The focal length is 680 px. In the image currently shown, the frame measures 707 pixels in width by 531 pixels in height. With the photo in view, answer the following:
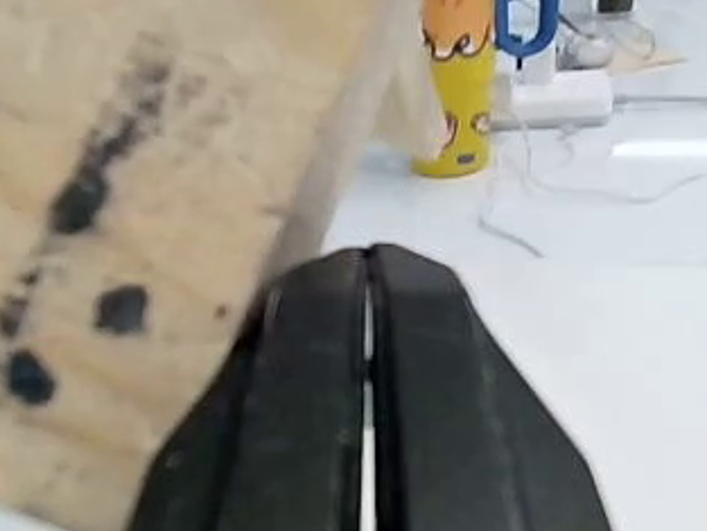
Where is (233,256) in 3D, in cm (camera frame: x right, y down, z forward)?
(-1.4, -0.1, 7.9)

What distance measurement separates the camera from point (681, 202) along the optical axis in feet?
1.631

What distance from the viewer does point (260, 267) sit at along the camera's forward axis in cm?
7.9

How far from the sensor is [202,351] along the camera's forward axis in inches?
3.06

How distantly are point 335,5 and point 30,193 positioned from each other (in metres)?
0.044

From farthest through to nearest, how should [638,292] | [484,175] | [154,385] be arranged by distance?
[484,175] > [638,292] > [154,385]

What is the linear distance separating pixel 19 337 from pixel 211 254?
0.024 meters

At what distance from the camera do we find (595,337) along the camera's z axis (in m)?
0.375

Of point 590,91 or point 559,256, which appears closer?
point 559,256

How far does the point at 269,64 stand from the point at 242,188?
0.016 metres

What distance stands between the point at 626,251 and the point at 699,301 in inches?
2.58

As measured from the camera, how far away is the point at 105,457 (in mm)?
78

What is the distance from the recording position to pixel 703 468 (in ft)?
0.955

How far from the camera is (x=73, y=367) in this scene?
0.258 ft

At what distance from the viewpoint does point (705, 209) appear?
0.482m

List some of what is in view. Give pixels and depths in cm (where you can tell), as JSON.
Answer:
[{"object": "yellow mug", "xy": [470, 44], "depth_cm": 52.1}, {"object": "loose cable", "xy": [696, 177]}]

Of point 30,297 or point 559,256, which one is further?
point 559,256

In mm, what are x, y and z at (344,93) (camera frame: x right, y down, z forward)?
(-1, -21, 85)
